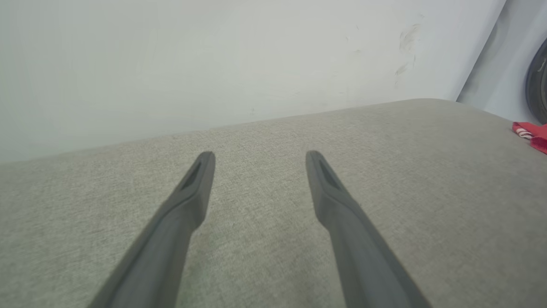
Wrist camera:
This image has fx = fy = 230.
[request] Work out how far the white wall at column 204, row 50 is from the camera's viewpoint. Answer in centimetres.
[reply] 36.5 cm.
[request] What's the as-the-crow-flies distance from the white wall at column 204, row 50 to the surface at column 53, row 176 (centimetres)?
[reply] 26.9 cm.
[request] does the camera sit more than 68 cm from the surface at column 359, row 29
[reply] No.
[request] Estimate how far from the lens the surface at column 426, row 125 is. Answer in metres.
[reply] 0.358 m.
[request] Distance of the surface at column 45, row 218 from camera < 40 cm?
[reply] Yes.
